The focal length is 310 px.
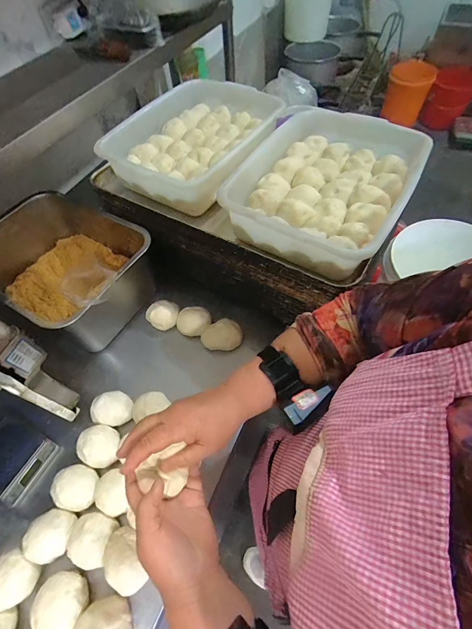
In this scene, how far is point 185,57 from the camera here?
1040mm

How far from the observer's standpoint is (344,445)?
0.26 metres

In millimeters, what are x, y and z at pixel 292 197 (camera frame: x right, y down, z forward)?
(99, -203, 537)

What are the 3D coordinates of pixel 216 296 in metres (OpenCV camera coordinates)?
(-0.043, -0.041, 0.682)

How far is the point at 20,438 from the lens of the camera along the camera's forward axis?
0.56 m

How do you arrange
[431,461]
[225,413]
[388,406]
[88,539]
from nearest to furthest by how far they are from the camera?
1. [431,461]
2. [388,406]
3. [225,413]
4. [88,539]

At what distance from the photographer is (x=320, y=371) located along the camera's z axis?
0.37m

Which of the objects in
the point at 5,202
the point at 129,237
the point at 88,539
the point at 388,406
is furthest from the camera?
the point at 5,202

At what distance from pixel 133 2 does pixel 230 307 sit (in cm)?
72.0

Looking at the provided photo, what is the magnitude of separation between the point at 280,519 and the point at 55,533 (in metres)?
0.35

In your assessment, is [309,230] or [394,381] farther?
[309,230]

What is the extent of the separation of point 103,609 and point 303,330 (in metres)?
0.44

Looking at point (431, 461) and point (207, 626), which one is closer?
point (431, 461)

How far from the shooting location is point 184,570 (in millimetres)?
278

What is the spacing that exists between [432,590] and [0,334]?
45.5 cm

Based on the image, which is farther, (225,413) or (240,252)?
(240,252)

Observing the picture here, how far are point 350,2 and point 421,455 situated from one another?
9.084 ft

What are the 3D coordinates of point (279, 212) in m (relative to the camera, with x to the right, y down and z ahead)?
(0.075, -0.176, 0.532)

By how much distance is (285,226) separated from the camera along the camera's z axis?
451mm

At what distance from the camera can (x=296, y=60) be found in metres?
2.08

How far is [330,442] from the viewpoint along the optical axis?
276 mm

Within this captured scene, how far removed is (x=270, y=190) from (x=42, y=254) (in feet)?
1.85

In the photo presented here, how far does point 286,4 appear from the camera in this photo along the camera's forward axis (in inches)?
63.93
